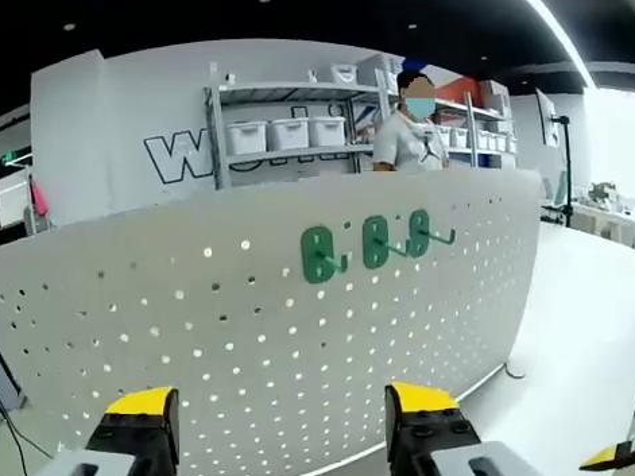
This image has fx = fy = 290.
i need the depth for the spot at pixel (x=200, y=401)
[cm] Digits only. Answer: 19.9
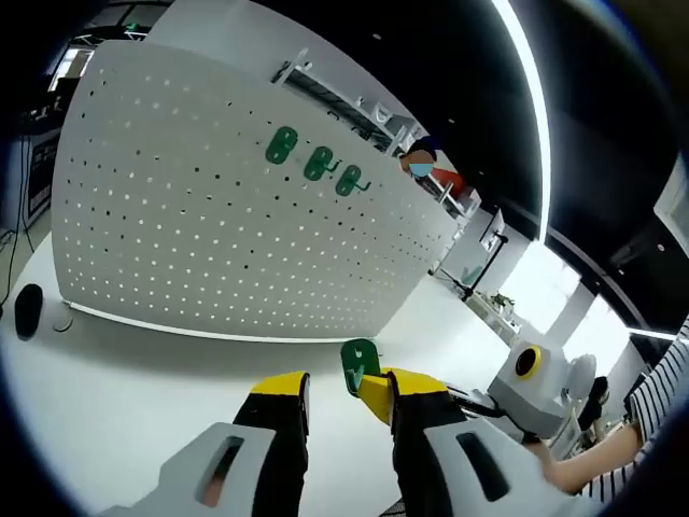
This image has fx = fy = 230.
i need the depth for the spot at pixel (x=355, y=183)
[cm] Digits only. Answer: 29.3
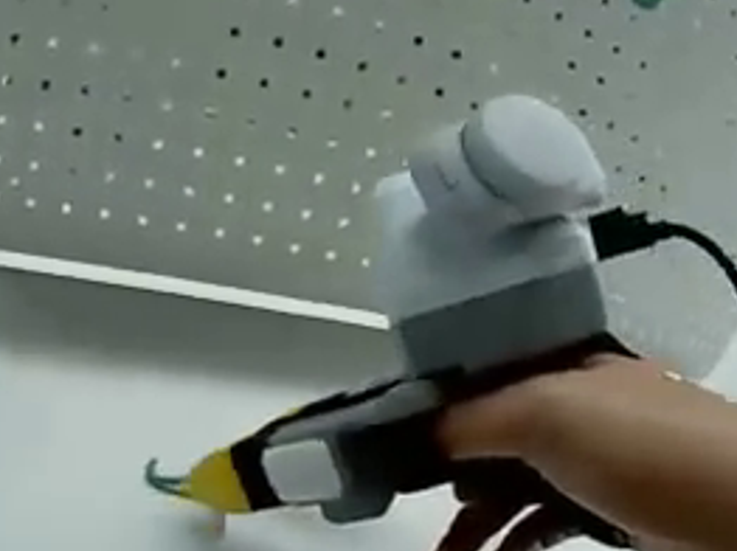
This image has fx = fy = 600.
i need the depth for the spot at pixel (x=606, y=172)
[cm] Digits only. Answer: 42.0
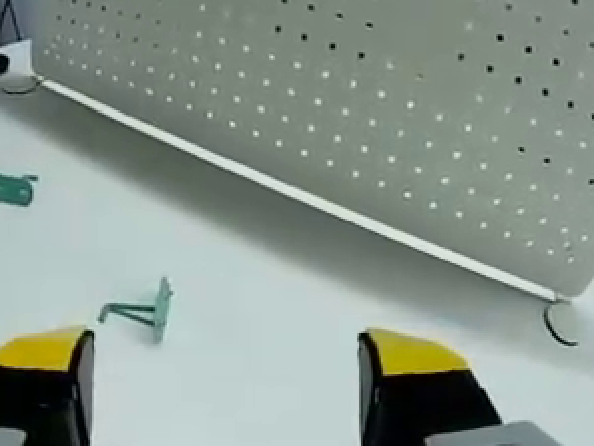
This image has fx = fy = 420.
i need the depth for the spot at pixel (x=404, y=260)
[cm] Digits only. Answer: 38.3
